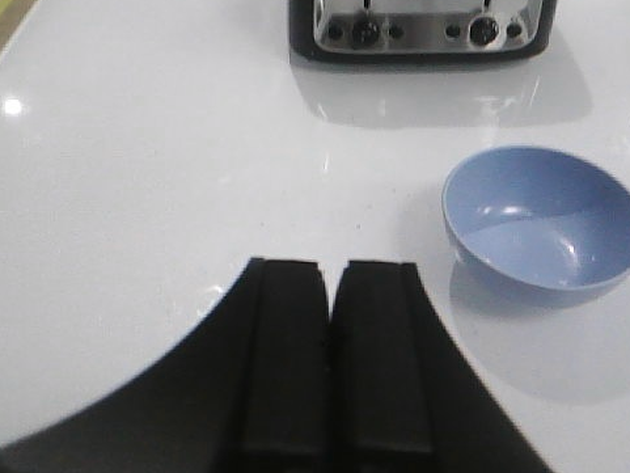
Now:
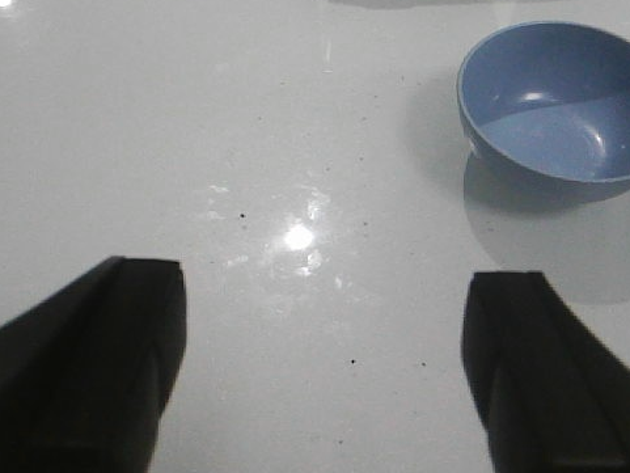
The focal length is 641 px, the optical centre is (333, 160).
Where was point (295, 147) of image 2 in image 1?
[294, 251]
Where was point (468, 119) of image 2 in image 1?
[452, 229]
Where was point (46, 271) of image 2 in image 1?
[55, 364]
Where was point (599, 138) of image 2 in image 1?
[572, 249]
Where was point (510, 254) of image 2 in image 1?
[492, 357]
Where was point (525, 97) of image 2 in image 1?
[504, 211]
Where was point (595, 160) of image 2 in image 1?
[568, 269]
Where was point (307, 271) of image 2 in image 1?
hidden
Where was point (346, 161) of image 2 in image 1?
[341, 266]
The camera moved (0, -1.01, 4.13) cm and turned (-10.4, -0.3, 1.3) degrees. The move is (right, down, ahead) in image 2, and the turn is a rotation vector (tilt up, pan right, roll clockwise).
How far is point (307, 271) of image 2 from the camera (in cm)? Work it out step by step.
Match in image 1: hidden, so can't triangulate
Depth ≈ 38.2 cm
